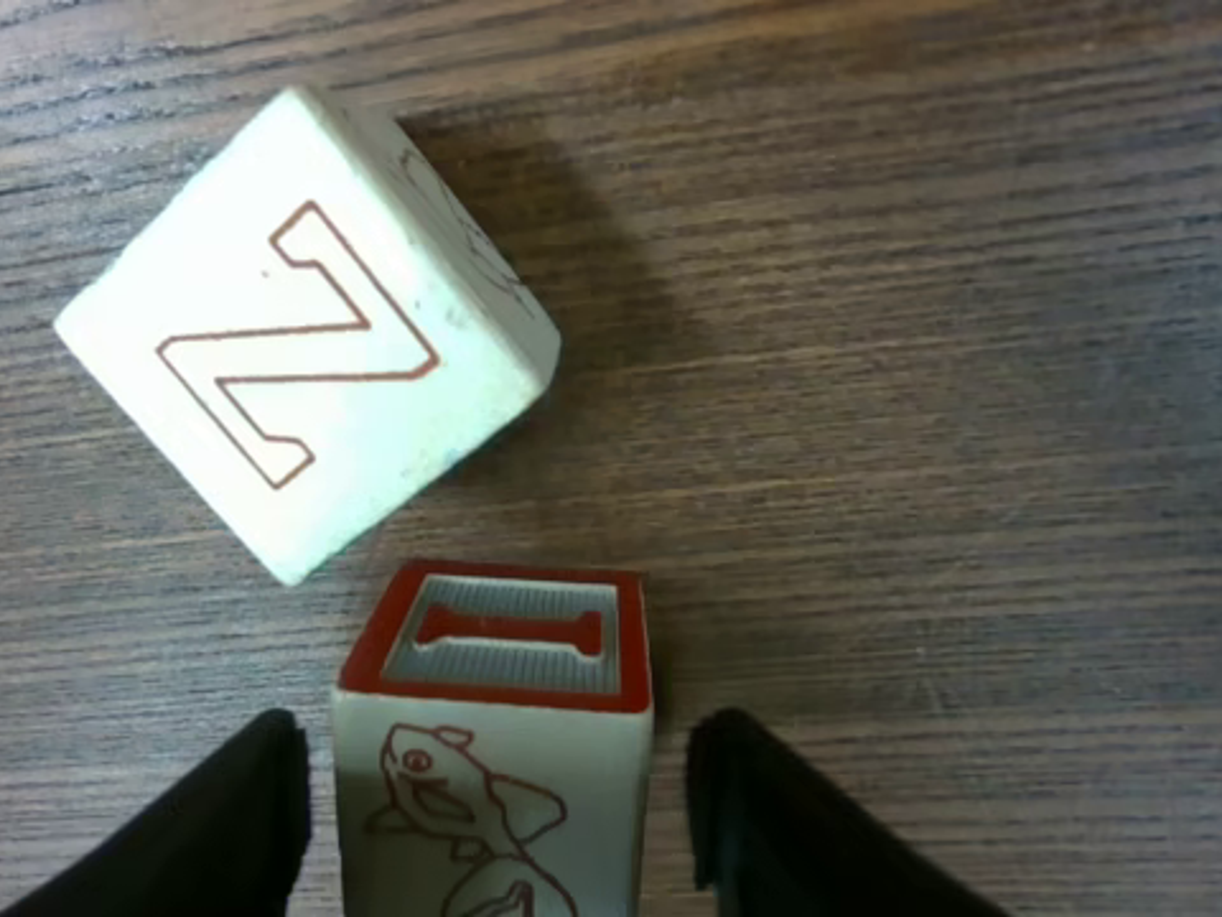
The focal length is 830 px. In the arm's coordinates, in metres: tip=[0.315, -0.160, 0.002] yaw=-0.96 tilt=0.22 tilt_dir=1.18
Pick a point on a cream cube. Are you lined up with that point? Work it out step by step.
Cream cube: at (314, 334)
Going straight down, the gripper lands at: (502, 753)
Gap right in the image ≈ -0.013 m
Gap up in the image ≈ 0.049 m
Image right, in the arm's axes = (cos(yaw), sin(yaw)) = (cos(-0.96), sin(-0.96)) = (0.574, -0.819)
Image up, in the arm's axes = (-sin(yaw), cos(yaw)) = (0.819, 0.574)
Move = gap right * image right + gap up * image up = -0.013 * (0.574, -0.819) + 0.049 * (0.819, 0.574) = (0.033, 0.039) m
Target = tip + move = (0.315, -0.160) + (0.033, 0.039) = (0.348, -0.121) m
Distance to move = sqrt(0.033^2 + 0.039^2) = 0.051 m
Lined up (within 0.02 m)? 0.051 >= 0.02, so no
